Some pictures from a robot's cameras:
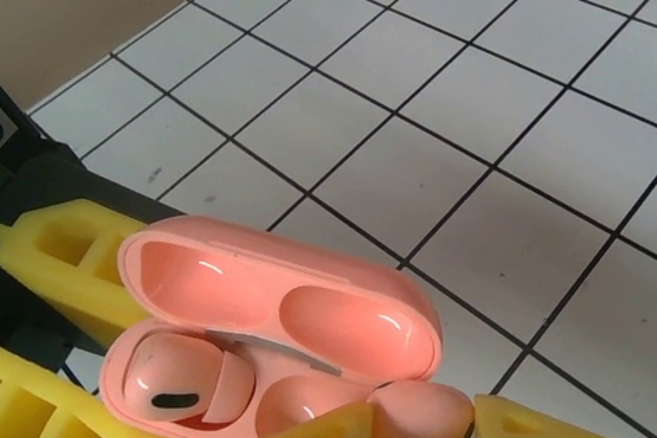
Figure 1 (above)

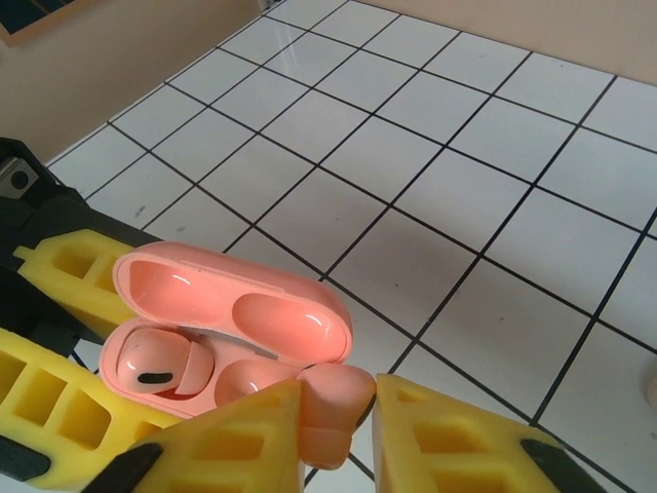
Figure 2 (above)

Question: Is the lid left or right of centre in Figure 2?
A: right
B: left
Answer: B

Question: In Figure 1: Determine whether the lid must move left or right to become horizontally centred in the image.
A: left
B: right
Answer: B

